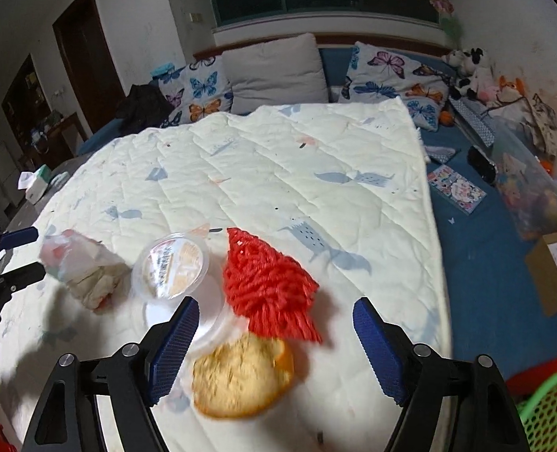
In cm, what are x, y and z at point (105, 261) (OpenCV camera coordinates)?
(-16.3, 3.2, 18.5)

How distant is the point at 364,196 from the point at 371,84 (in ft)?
3.98

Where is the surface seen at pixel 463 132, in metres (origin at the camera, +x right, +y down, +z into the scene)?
(0.973, -0.503, 0.943)

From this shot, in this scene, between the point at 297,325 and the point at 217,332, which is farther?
the point at 217,332

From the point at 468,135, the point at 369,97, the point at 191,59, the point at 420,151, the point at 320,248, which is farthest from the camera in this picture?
the point at 191,59

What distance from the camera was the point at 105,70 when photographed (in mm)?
1598

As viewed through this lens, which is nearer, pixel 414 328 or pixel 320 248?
pixel 414 328

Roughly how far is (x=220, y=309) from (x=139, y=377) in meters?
0.13

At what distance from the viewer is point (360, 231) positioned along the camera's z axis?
22.0 cm

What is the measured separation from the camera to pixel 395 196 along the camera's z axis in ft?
0.80

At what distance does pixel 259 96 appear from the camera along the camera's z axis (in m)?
1.32

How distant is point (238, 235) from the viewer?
173mm

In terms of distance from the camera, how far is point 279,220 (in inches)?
9.67

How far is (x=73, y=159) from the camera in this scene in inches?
25.78

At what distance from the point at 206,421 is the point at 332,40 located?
1.87m

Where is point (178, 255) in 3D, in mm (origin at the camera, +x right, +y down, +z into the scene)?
(-81, 23, 184)

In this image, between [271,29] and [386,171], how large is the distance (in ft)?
7.16

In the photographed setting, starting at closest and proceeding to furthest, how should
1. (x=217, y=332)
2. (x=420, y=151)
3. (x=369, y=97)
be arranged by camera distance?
1. (x=217, y=332)
2. (x=420, y=151)
3. (x=369, y=97)

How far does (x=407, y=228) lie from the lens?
212 millimetres

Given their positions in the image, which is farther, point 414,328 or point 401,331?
point 414,328

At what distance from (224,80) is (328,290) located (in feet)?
5.24

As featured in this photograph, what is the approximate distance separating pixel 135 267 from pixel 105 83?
2.70 meters

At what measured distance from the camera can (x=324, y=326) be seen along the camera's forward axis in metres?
0.17
